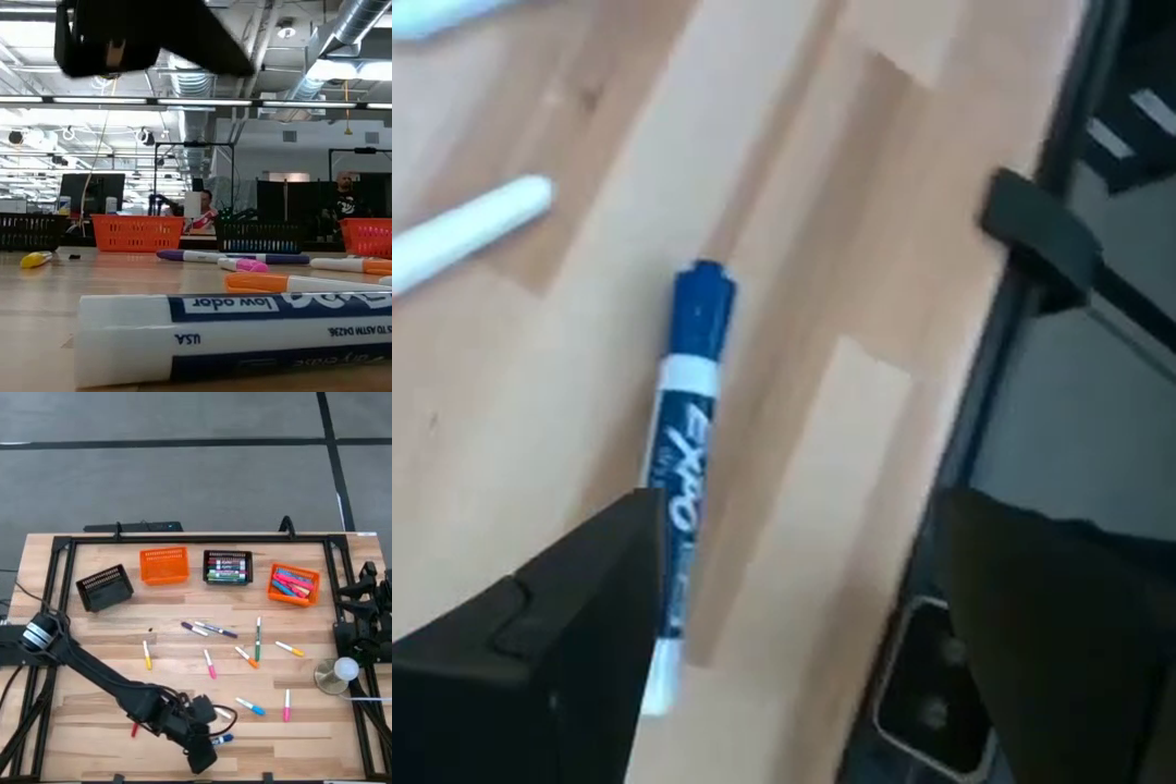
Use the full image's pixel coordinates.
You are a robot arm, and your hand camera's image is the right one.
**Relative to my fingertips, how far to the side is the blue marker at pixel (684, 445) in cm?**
Left 2.6 cm

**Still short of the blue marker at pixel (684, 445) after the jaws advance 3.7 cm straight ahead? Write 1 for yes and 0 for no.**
1

